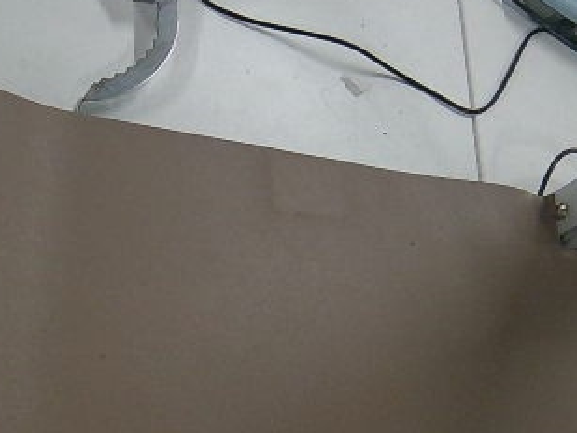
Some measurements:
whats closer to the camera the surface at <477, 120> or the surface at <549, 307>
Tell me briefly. I'd say the surface at <549, 307>.
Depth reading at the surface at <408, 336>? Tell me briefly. 428 mm, roughly.
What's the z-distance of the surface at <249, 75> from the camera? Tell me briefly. Depth: 585 mm.
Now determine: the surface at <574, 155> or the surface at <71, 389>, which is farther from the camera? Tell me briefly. The surface at <574, 155> is the more distant one.
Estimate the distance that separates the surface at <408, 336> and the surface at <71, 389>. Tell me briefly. 168 mm or so.
